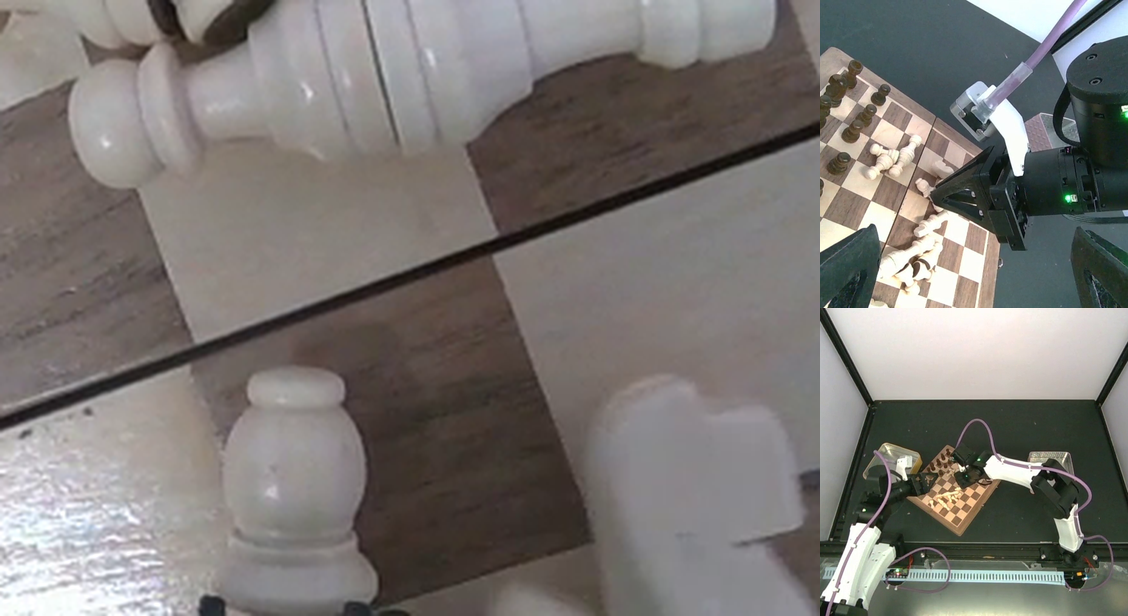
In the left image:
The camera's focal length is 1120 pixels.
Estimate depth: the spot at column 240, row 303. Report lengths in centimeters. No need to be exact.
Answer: Roughly 11 cm from the viewpoint.
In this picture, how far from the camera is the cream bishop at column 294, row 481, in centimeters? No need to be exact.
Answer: Approximately 9 cm.
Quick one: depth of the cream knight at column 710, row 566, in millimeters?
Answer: The cream knight at column 710, row 566 sits about 95 mm away.
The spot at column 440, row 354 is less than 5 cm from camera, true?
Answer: Nope.
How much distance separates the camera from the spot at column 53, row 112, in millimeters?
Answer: It's 105 mm away.
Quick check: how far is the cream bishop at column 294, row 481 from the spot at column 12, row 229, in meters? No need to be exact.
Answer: I get 0.04 m.
